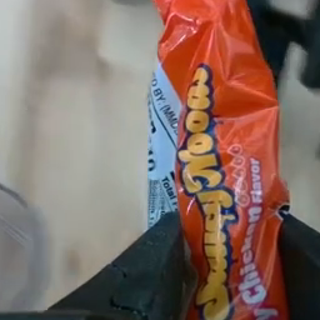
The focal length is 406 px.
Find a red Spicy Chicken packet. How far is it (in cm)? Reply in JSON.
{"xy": [218, 180], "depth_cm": 9.4}
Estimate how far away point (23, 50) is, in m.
0.297
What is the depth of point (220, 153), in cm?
9.6
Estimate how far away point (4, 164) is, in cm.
27.3
